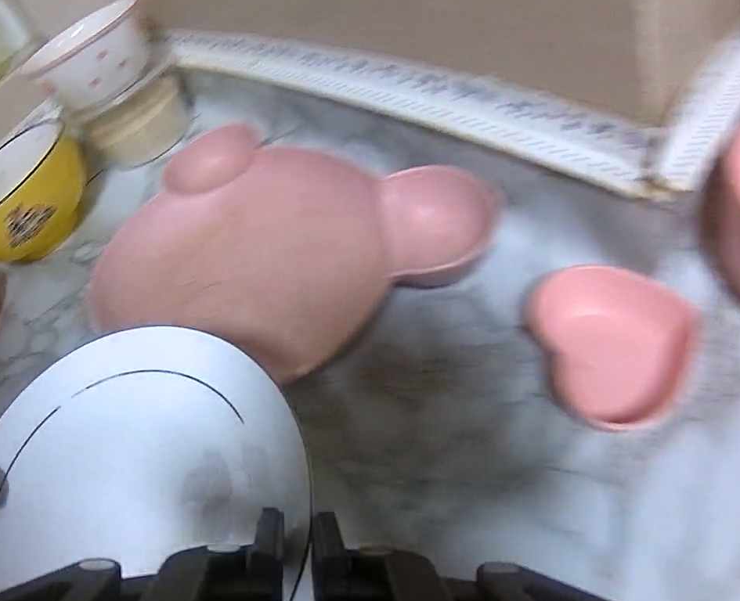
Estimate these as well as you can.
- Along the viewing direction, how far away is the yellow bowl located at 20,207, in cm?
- The camera is 36.6 cm from the yellow bowl located at 20,207.
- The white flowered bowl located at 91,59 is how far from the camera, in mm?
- Maybe 374 mm.
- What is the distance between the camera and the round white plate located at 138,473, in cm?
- Looks like 18.2 cm.
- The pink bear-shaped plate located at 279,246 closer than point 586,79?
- No.
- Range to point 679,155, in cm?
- 21.6 cm from the camera.
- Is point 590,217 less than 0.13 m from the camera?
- No.
